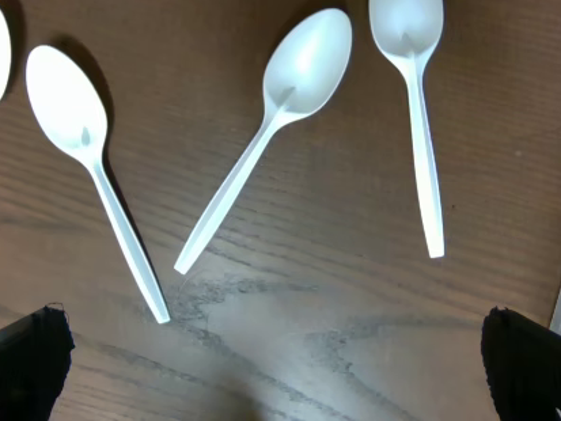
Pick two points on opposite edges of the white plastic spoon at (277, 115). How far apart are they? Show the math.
True size ≈ 16.8 cm
Edges: (183, 272), (341, 10)
Size in the image = √((341 − 183)² + (272 − 10)²) = 306 px
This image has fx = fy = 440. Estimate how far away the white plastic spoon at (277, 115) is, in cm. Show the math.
Depth = focal length × true size / size in the image = 440 × 16.8 / 306 = 24.2 cm
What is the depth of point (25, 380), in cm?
8.1
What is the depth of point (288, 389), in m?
0.26
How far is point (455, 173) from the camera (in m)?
0.24
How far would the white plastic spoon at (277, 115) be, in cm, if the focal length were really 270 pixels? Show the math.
Depth = focal length × true size / size in the image = 270 × 16.8 / 306 = 14.8 cm
